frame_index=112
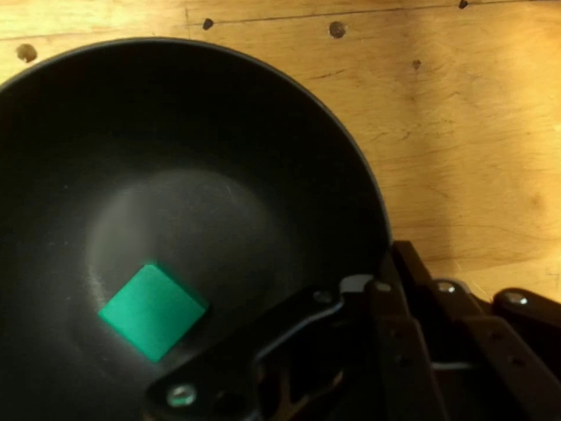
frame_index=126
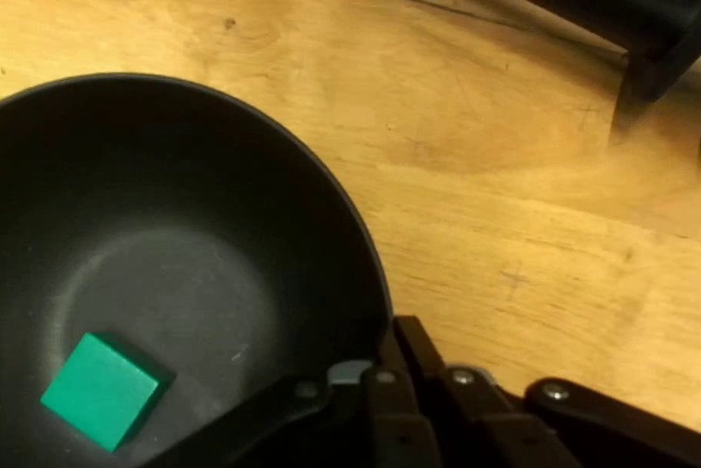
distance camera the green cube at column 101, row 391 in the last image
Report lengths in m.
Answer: Around 0.206 m.
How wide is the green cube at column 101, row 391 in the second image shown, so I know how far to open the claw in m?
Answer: Around 0.036 m.
